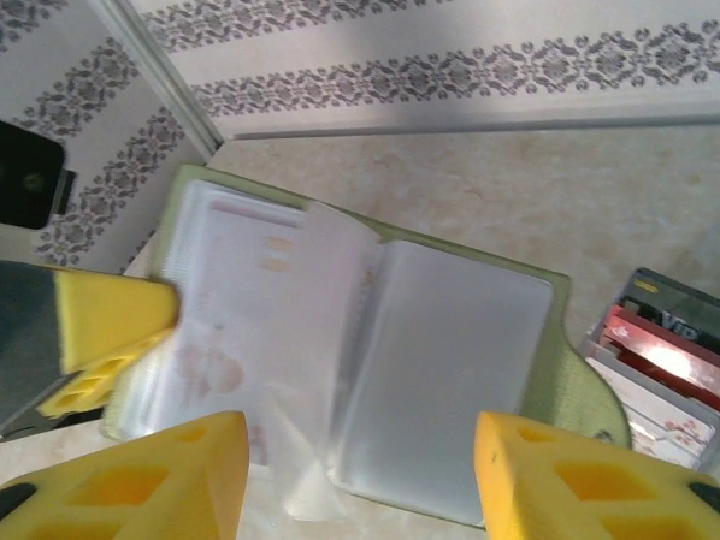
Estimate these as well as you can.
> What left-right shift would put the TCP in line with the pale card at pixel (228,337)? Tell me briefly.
Roughly 47 mm to the left.
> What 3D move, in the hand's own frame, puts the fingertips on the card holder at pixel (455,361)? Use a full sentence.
Move 35 mm to the right, 37 mm down and 70 mm forward.
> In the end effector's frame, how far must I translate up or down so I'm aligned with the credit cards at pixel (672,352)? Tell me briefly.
The gripper should go 134 mm down.
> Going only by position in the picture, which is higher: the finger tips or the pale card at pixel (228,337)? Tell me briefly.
The pale card at pixel (228,337) is higher in the picture.
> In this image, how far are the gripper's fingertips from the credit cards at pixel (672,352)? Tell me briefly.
It's 328 mm.
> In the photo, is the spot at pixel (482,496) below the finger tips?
Yes.
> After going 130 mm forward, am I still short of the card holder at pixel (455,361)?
No
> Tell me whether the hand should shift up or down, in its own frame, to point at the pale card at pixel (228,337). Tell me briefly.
You'd move down.
